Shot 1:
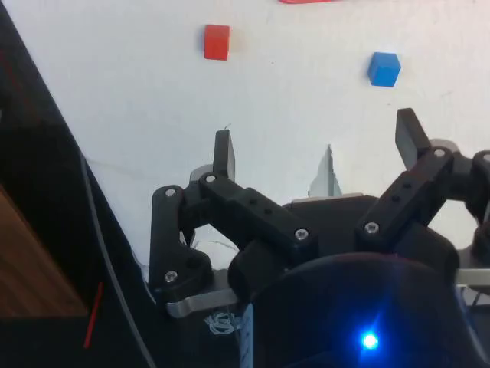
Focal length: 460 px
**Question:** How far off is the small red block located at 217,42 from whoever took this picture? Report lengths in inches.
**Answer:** 21.6 in.

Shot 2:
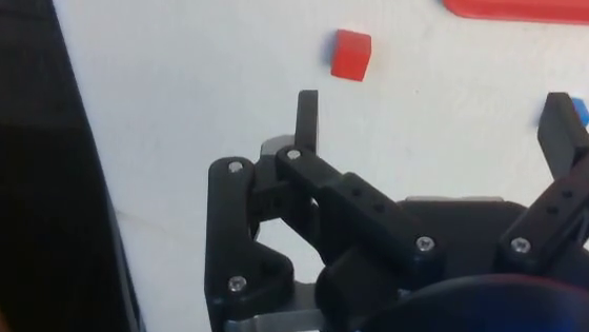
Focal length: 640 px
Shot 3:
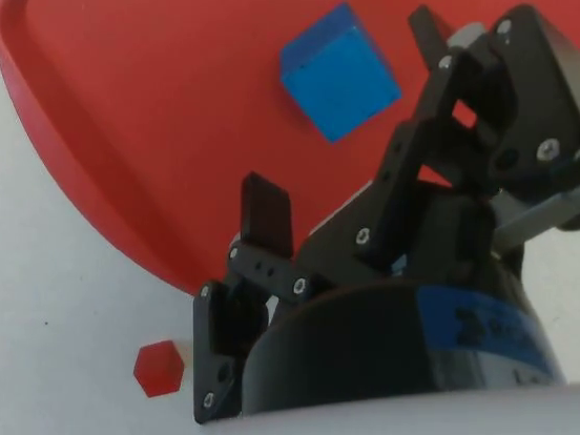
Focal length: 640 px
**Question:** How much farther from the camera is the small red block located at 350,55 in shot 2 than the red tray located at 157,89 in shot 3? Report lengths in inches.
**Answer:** 4.7 in.

